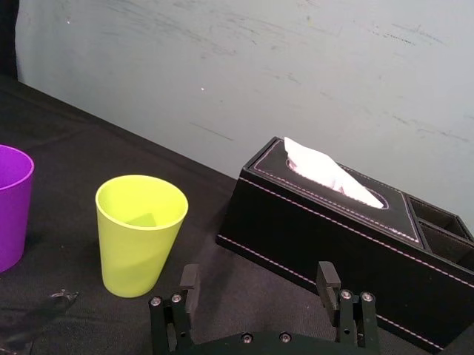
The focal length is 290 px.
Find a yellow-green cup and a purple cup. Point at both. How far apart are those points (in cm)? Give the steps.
Yellow-green cup: at (138, 233), depth ≈ 18.6 cm
Purple cup: at (11, 203), depth ≈ 18.7 cm
Difference across the image ≈ 8.5 cm
Depth difference = 18.7 - 18.6 = 0.1 cm
Distance = √(difference across the image² + depth difference²) = √(8.5² + 0.1²) = 8.5 cm
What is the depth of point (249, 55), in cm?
61.7
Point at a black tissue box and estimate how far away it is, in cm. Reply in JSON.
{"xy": [333, 222], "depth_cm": 25.7}
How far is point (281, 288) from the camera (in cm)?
28.8
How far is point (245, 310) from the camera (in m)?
0.25
